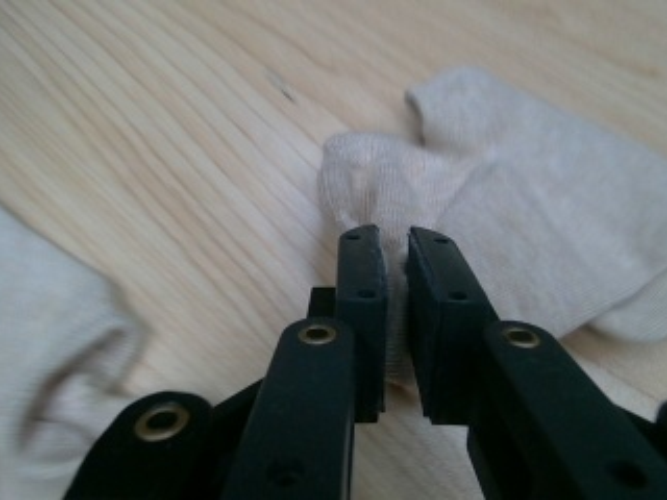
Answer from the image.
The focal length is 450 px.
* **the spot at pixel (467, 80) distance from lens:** 5.6 inches
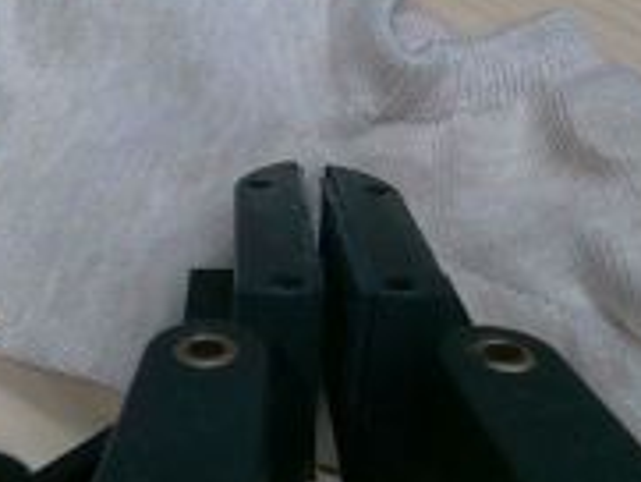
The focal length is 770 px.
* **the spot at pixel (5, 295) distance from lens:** 3.5 inches
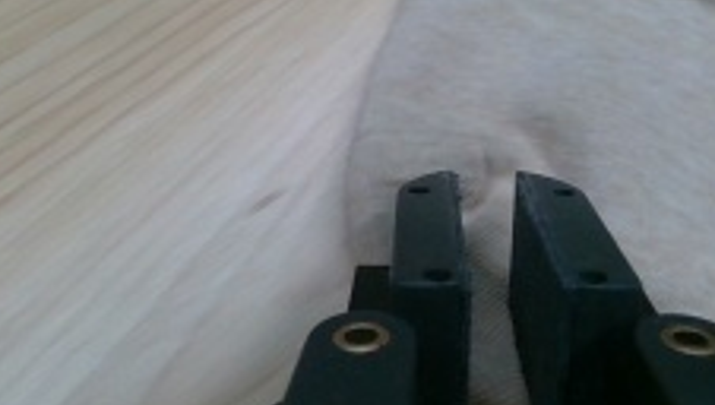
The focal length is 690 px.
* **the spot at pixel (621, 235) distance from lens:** 4.0 inches
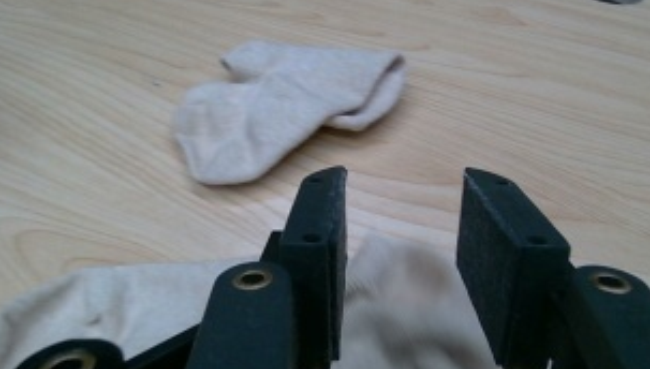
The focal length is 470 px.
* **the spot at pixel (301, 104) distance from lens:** 8.9 inches
